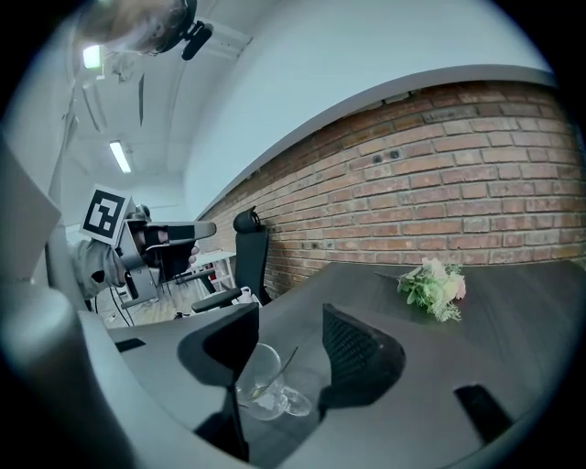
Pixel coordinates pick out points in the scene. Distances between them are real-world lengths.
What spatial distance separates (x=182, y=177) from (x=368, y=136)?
4543 mm

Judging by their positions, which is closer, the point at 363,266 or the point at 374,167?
the point at 374,167

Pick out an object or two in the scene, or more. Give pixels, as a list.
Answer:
- spoon [284,367]

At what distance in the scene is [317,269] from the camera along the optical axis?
787 mm

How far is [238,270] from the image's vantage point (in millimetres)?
1053

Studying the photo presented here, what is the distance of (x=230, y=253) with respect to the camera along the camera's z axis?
5.233 feet

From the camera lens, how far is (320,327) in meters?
0.285

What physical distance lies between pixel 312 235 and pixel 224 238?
1.430m

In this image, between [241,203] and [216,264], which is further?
[216,264]

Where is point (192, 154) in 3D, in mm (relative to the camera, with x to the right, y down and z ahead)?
(-1853, -1518, 2043)

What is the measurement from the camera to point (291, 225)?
0.862m

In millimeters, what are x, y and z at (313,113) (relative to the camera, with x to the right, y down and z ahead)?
(89, -507, 461)

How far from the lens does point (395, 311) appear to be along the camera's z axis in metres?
0.265

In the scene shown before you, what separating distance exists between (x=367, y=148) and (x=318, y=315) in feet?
2.099

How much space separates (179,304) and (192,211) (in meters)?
1.866

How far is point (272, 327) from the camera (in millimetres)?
309

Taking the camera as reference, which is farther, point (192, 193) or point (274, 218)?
point (192, 193)

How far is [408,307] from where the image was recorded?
0.850 feet
